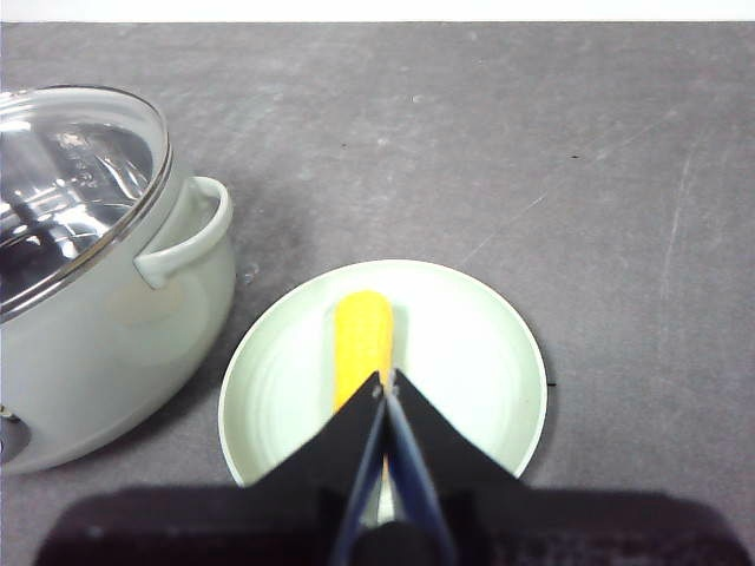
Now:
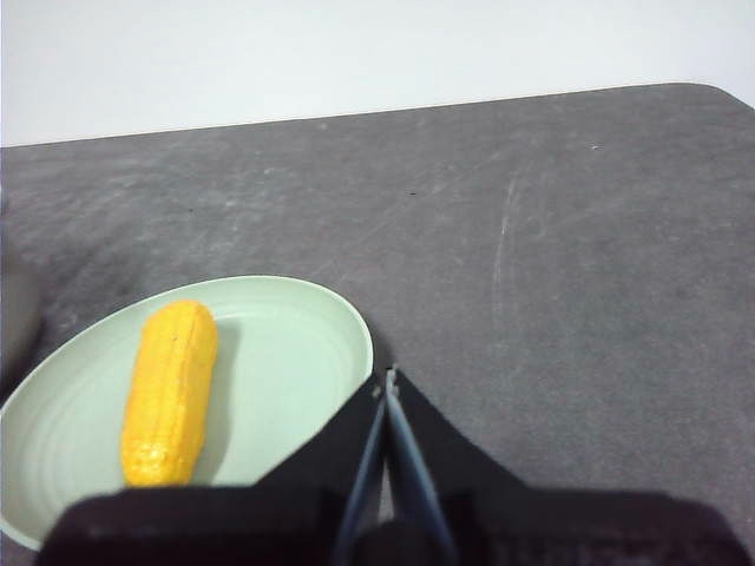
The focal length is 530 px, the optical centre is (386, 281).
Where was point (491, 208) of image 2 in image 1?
[662, 193]
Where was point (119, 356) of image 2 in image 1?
[307, 325]
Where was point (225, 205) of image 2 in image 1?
[378, 144]
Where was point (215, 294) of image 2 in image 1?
[387, 274]
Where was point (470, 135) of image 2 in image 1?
[642, 75]
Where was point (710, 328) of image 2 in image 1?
out of view
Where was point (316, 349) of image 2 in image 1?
[483, 352]
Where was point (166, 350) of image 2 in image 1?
[363, 351]
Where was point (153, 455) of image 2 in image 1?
hidden
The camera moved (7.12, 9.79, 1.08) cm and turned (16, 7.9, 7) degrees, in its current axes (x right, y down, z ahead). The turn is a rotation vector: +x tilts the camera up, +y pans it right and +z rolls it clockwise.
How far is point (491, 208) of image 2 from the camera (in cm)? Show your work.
Same point in image 1: (662, 193)
Lens distortion: small
Corrected for the turn = (662, 193) rotated by (-16, -7.9, -7) degrees = (569, 316)
Shift in y = 316 − 208 = 108 px
Pixels from centre = 316 − 281 = 35 px
Depth = (focal length × move down − pixels from centre × move ahead) / shift = (530 × 9.79 − 35 × 1.08) / 108 = (5188.7 − 37.8) / 108 = 5150.9 / 108 = 47.7 cm
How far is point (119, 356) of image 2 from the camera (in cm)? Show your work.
Same point in image 1: (307, 325)
Lens distortion: small
Corrected for the turn = (307, 325) rotated by (-16, -7.9, -7) degrees = (238, 501)
Shift in y = 501 − 356 = 145 px
Pixels from centre = 501 − 281 = 220 px
Depth = (focal length × move down − pixels from centre × move ahead) / shift = (530 × 9.79 − 220 × 1.08) / 145 = (5188.7 − 237.6) / 145 = 4951.1 / 145 = 34.1 cm
